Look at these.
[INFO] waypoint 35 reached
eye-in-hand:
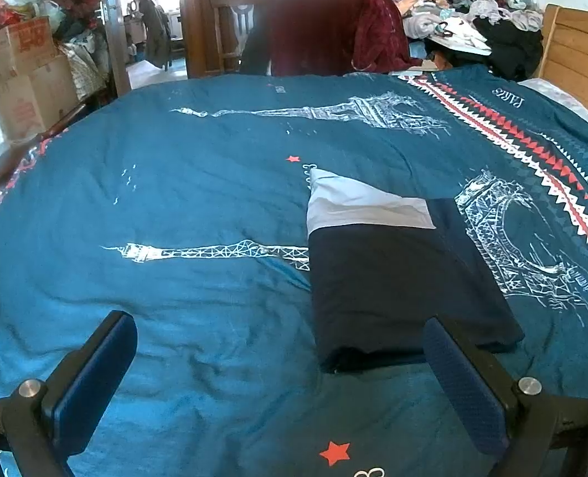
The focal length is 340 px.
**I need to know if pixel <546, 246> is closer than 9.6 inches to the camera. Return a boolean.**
False

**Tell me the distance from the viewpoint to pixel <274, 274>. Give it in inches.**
17.3

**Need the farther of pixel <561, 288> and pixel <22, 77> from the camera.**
pixel <22, 77>

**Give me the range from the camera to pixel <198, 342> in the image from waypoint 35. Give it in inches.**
13.8

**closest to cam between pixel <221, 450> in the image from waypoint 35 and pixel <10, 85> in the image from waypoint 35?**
pixel <221, 450> in the image from waypoint 35

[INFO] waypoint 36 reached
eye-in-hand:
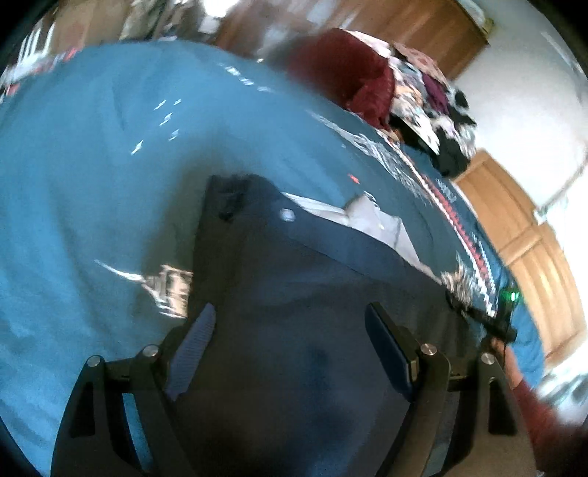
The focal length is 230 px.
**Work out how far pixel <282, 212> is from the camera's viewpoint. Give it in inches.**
9.1

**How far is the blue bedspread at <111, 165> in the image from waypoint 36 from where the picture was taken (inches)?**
5.4

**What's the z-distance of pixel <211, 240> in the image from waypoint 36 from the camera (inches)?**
6.7

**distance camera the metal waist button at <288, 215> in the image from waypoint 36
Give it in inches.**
9.2

